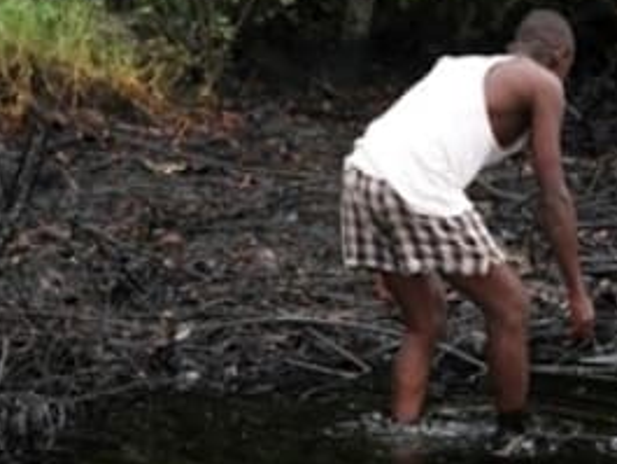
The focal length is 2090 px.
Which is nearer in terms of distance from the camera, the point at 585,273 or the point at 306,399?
the point at 306,399

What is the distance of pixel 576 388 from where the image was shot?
7400mm

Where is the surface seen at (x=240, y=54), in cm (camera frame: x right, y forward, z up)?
(-41, 1283, 108)

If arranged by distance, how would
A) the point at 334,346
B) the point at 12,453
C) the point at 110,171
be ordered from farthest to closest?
the point at 110,171, the point at 334,346, the point at 12,453

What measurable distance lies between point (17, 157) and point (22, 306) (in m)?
2.10

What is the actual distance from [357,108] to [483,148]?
587 centimetres

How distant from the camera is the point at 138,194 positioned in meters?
9.60

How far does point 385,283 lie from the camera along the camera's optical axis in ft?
22.3

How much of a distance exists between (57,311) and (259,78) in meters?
5.30

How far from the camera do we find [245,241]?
9059 mm

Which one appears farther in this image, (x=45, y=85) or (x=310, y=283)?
(x=45, y=85)

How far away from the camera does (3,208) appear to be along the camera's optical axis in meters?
7.94

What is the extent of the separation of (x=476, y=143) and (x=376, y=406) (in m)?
1.10

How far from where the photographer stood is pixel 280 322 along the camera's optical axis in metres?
7.78

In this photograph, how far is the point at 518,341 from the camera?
660cm

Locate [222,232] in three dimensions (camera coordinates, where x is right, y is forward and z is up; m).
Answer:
(-0.38, 9.17, 0.00)

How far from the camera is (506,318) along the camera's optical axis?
21.6 feet

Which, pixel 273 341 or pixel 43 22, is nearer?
pixel 273 341

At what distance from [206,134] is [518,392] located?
4490 millimetres

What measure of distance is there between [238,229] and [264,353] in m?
1.67

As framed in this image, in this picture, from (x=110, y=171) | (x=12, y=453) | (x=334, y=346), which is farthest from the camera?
(x=110, y=171)

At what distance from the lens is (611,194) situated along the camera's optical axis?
33.7 feet

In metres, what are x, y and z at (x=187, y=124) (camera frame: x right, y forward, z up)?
(-0.63, 10.92, 0.56)
